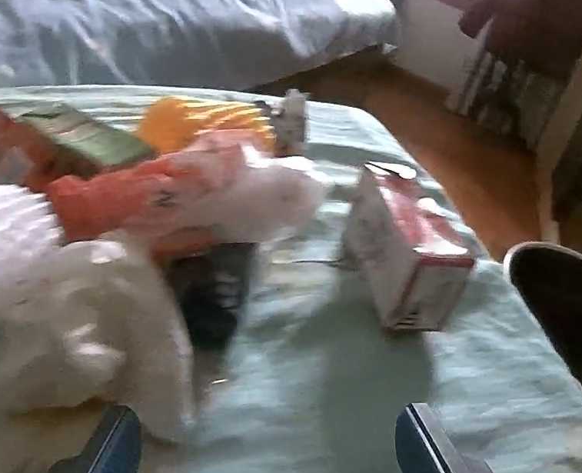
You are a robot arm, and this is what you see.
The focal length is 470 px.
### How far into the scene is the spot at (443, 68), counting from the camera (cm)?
219.4 centimeters.

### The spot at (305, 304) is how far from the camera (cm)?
22.7 centimeters.

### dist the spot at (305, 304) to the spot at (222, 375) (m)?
0.058 meters.

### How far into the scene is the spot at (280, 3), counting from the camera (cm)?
91.6 centimeters.

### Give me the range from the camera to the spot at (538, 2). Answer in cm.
155.8 centimeters.

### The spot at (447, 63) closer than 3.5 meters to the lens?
Yes.

